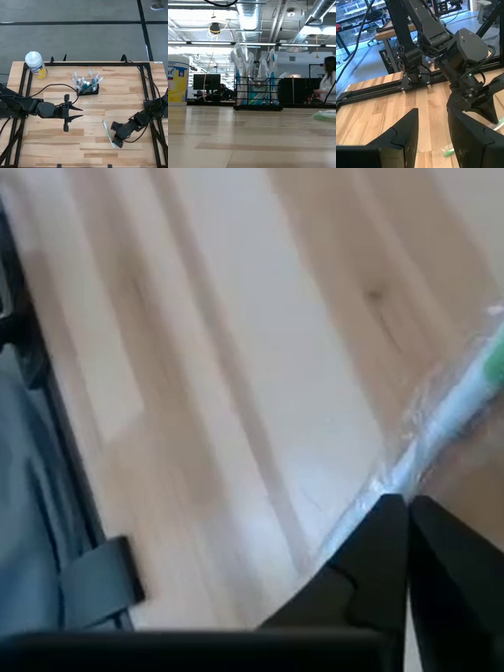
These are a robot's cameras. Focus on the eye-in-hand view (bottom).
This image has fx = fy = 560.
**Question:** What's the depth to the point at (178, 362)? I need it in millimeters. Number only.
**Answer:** 182

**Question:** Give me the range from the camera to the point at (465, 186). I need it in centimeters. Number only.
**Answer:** 10.3

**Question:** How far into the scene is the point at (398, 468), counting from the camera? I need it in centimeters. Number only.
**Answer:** 12.0

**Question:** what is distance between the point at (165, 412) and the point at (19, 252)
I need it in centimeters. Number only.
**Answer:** 13.0

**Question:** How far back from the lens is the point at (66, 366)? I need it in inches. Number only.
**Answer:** 9.6

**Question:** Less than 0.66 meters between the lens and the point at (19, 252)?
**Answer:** Yes

